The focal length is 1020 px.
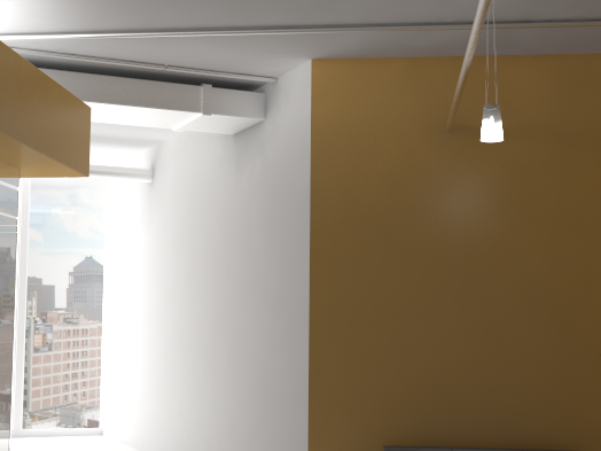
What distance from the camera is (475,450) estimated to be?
9288 mm

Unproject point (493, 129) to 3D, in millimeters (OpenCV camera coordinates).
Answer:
(1459, -728, 7765)

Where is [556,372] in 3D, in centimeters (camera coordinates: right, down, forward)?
(241, 138, 965)

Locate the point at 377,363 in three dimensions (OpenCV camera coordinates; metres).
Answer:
(0.74, 1.32, 9.81)

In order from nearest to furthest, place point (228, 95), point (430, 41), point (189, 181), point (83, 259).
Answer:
point (430, 41)
point (228, 95)
point (189, 181)
point (83, 259)

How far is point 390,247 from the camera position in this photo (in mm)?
9905

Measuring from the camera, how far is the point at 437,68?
10.0 metres

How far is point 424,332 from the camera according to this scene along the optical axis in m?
9.80

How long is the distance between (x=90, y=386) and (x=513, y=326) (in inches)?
367

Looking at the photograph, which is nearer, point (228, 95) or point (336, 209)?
point (336, 209)

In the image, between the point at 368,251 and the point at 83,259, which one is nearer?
the point at 368,251

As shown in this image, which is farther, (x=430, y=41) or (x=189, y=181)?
(x=189, y=181)

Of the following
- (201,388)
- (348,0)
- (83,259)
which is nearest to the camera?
(348,0)

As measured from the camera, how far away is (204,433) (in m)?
12.4

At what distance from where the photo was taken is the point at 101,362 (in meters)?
17.1

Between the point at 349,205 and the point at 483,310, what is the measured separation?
64.1 inches

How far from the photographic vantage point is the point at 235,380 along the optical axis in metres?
11.6

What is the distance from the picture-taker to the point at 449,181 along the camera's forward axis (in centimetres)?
992

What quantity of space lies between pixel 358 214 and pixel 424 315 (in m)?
1.17

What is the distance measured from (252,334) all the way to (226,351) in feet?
2.72

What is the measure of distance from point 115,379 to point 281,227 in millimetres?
6869

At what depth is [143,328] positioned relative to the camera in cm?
1504

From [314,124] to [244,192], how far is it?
1822mm
